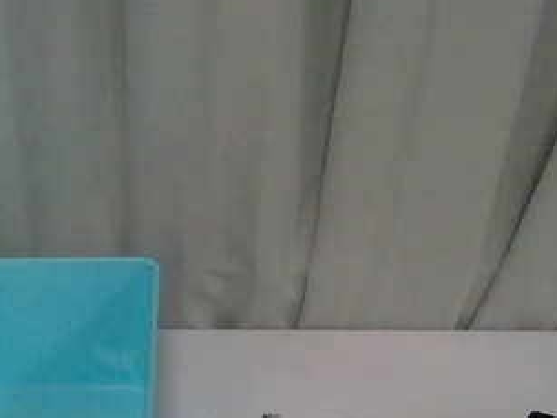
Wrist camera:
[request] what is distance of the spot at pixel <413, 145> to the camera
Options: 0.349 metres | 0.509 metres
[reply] 0.509 metres
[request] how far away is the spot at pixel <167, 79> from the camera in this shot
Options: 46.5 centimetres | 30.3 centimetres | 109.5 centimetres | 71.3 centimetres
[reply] 46.5 centimetres
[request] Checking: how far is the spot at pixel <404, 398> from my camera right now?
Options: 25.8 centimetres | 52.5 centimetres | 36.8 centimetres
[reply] 52.5 centimetres
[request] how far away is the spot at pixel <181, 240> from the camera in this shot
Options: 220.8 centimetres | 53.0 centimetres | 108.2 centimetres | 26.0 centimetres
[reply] 53.0 centimetres
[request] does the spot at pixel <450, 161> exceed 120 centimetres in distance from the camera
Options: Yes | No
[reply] No
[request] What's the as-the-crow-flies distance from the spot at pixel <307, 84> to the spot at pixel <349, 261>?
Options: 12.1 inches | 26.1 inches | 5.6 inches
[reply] 5.6 inches
